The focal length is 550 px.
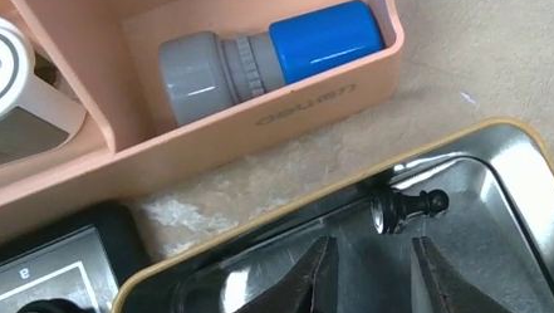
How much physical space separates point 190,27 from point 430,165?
9.5 cm

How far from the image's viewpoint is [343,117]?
0.18 m

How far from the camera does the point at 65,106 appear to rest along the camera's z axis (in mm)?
160

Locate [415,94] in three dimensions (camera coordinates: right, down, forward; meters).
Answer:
(0.048, -0.021, 0.185)

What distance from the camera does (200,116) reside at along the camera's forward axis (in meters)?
0.16

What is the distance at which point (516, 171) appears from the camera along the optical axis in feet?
0.50

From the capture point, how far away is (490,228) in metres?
0.17

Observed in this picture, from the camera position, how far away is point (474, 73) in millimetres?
184

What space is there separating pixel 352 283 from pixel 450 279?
0.235 feet

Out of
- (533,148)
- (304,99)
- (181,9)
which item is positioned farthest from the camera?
(181,9)

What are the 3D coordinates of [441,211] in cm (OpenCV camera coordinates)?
(5.3, 1.8, 16.9)

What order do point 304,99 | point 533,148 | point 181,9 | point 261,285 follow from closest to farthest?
point 533,148 → point 304,99 → point 261,285 → point 181,9

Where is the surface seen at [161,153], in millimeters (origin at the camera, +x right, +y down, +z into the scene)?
(-31, 0, 158)

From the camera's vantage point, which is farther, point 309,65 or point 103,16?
point 103,16

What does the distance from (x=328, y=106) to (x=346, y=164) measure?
24 millimetres

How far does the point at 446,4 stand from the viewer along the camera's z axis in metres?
0.19

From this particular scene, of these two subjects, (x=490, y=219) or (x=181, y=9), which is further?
(x=181, y=9)

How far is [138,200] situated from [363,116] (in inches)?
3.14

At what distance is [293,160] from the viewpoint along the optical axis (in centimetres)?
18.7

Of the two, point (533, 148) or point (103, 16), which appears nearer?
point (533, 148)

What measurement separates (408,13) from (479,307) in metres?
0.13

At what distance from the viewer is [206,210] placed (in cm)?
18.7

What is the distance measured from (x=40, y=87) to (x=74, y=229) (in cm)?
4.7
